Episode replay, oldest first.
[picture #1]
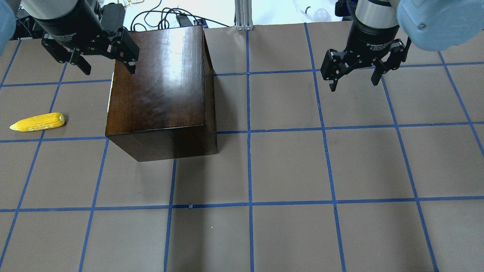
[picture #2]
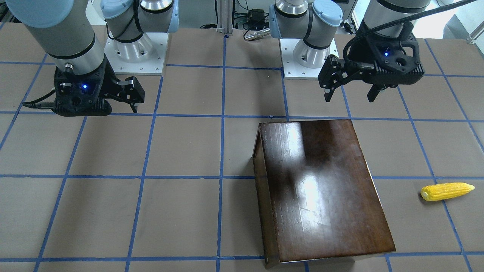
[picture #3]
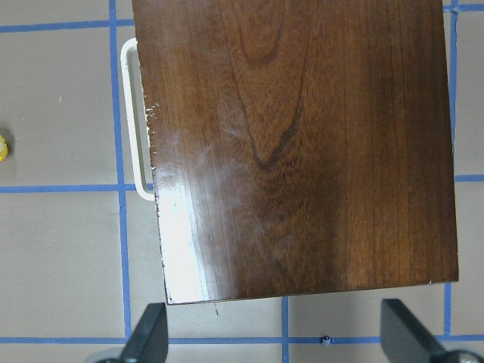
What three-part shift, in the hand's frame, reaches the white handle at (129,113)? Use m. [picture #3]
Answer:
0.143 metres to the left, then 0.109 metres up, then 0.246 metres forward
